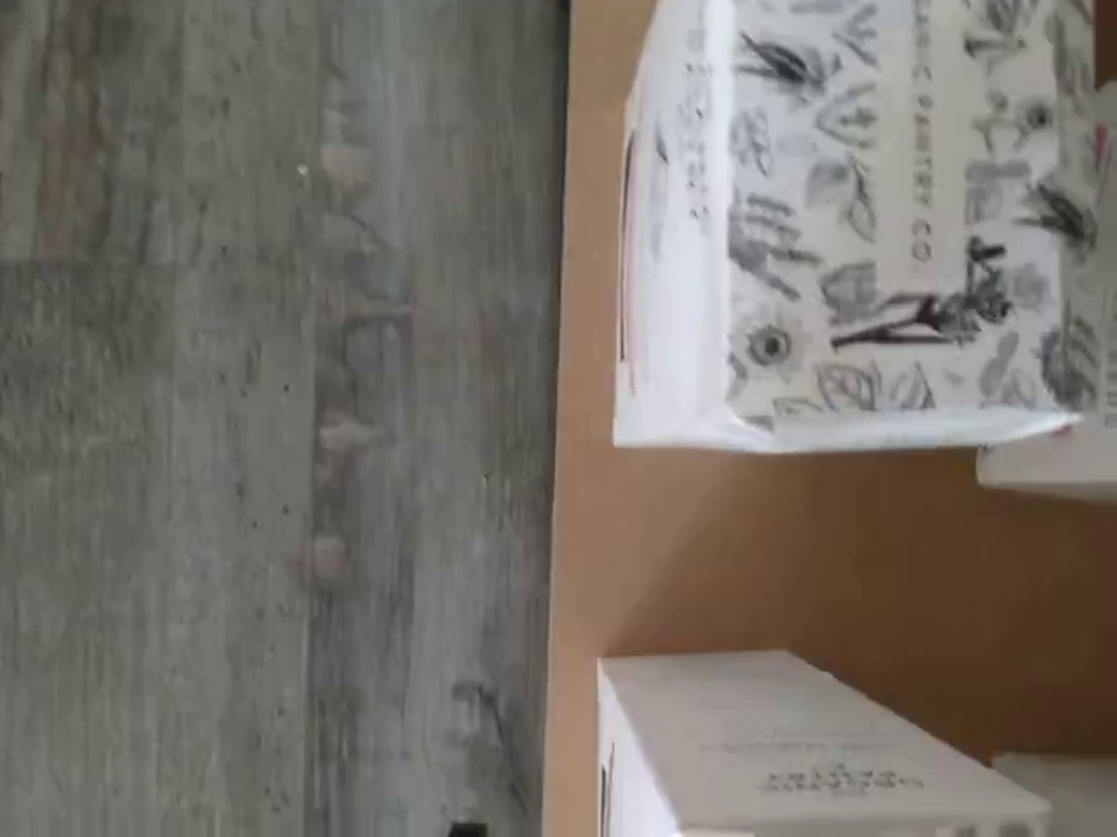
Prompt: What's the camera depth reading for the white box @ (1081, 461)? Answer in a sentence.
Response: The camera's distance to the white box @ (1081, 461) comes out to 29.4cm.

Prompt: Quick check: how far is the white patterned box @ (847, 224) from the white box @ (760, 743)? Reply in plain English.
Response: Straight-line distance, the white patterned box @ (847, 224) to the white box @ (760, 743): 11.2cm.

